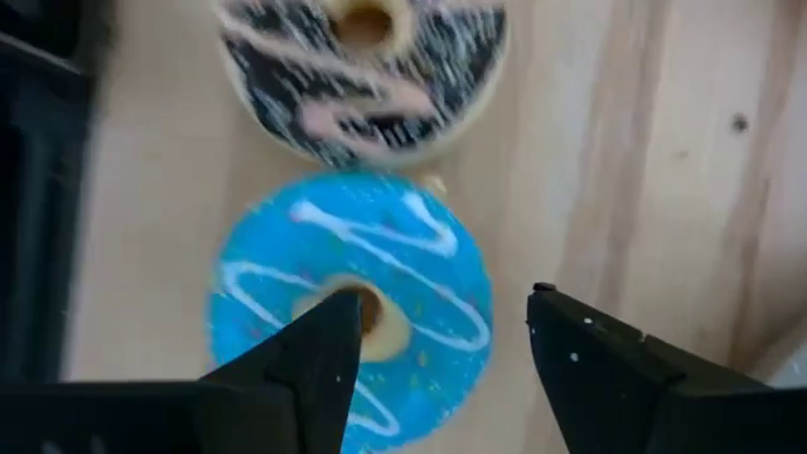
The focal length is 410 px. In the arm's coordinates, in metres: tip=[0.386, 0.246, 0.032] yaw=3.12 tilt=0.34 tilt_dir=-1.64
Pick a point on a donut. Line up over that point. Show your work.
Donut: at (354, 231)
Spot straight below the gripper: (443, 295)
Error right in the picture ≈ -0.024 m
Error up in the picture ≈ 0.017 m
Picture right, in the arm's axes = (cos(yaw), sin(yaw)) = (cos(3.12), sin(3.12)) = (-1.000, 0.022)
Picture up, in the arm's axes = (-sin(yaw), cos(yaw)) = (-0.022, -1.000)
Move = error right · picture right + error up · picture up = -0.024 · (-1.000, 0.022) + 0.017 · (-0.022, -1.000) = (0.024, -0.018) m
New position = tip + move = (0.386, 0.246) + (0.024, -0.018) = (0.410, 0.228) m
Distance to move = √(0.024² + (-0.018)²) = 0.030 m
Lined up before the move (within 0.02 m)? 0.030 ≥ 0.02, so no
